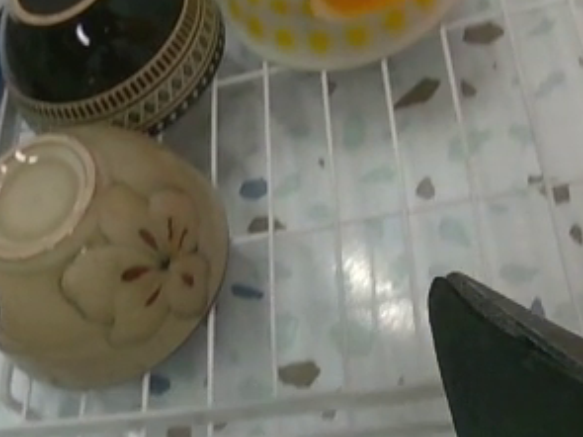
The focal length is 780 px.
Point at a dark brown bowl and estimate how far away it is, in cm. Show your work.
Position in the image: (113, 34)
Edge pixels: (3, 29), (222, 37)
Size in the image = √((222 − 3)² + (37 − 29)²) = 219 px
Real size ≈ 9.9 cm
Depth = focal length × real size ÷ size in the image = 780 × 9.9 ÷ 219 = 35.3 cm
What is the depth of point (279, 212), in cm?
37.0
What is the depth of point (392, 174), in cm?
35.9
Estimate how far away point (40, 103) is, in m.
0.347
